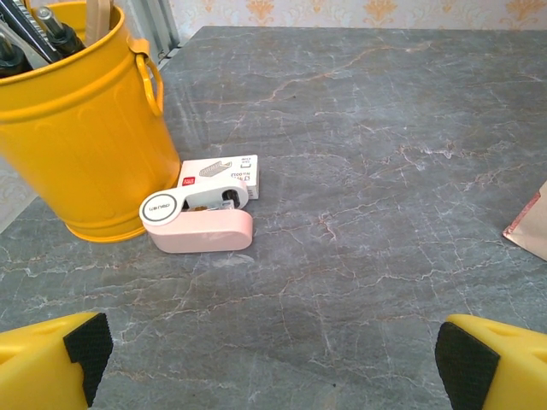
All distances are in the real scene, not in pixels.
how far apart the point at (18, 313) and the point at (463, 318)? 0.228 m
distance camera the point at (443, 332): 0.091 m
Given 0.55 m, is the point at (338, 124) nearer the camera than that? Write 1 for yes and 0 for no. 1
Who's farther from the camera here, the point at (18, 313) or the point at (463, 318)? the point at (18, 313)
